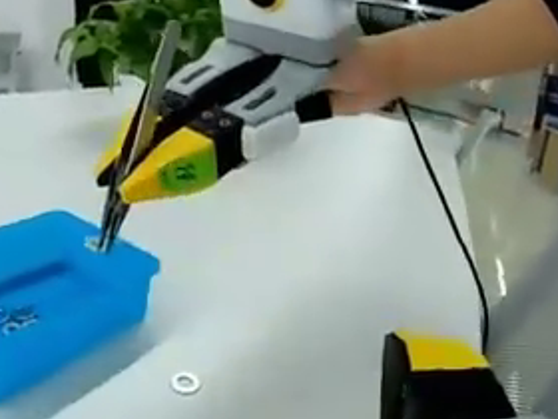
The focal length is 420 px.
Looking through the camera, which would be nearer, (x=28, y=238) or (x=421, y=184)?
(x=28, y=238)

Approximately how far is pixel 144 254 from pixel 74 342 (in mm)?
88

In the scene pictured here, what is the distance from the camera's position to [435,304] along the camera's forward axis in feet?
1.39

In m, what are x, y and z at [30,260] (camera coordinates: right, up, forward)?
(-0.206, -0.049, 0.311)

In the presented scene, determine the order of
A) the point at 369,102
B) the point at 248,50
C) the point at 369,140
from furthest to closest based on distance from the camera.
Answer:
the point at 369,140 > the point at 369,102 > the point at 248,50

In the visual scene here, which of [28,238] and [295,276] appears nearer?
[28,238]

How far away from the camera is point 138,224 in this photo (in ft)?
1.50

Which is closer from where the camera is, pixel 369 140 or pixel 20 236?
pixel 20 236

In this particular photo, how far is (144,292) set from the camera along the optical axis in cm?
29.8

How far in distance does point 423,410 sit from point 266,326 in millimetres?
271

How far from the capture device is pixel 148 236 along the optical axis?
1.436 feet

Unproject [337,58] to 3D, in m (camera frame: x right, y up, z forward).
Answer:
(0.038, 0.087, 0.238)

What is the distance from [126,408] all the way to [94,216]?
276mm

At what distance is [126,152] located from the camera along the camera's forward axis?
191 millimetres

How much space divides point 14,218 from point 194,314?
23.5cm

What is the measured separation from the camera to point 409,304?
0.42 metres

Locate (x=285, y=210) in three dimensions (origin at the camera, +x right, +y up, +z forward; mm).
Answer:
(10, -1, 591)

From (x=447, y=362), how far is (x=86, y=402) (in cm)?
21.4

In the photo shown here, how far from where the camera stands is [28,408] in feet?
0.65

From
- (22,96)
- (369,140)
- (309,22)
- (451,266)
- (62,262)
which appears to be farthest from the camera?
(369,140)

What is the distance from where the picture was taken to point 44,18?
251.1 cm

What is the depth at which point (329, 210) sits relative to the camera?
623 mm

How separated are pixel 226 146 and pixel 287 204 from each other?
1.379 feet
